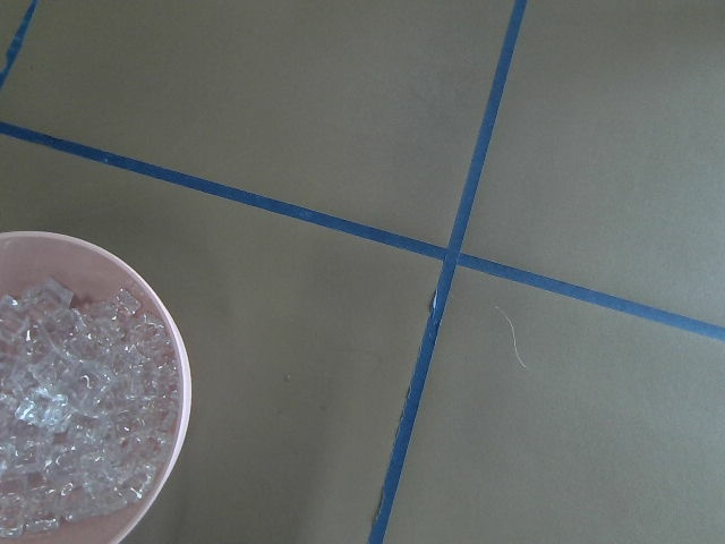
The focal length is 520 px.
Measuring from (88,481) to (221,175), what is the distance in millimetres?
237

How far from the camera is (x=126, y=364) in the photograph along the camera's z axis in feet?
1.158

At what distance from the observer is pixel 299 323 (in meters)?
0.400

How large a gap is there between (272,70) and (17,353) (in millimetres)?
286

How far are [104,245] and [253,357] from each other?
0.147 meters

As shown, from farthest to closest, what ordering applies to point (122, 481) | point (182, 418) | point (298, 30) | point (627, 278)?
point (298, 30), point (627, 278), point (122, 481), point (182, 418)

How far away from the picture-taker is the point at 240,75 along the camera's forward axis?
43.8 cm

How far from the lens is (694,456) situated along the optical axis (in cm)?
38.6

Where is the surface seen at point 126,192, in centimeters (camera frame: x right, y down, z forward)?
(-18.9, -6.2, 41.8)

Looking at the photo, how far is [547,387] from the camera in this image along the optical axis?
394mm

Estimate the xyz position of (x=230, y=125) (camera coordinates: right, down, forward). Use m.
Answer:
(-0.109, -0.119, 0.430)

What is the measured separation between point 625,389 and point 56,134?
49.2 cm

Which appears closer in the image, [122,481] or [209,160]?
[122,481]

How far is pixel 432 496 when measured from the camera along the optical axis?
378mm

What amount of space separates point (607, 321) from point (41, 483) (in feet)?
1.360

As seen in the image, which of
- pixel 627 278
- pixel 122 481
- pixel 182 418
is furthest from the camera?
pixel 627 278

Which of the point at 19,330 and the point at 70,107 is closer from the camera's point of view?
the point at 19,330

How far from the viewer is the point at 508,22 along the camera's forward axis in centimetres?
45.2

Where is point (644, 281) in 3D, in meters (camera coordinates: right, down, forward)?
(0.220, 0.009, 0.411)

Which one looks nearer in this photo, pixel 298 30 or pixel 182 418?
pixel 182 418

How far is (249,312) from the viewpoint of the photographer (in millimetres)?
401

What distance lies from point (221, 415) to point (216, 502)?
0.199ft

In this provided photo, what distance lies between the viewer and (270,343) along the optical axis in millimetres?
397
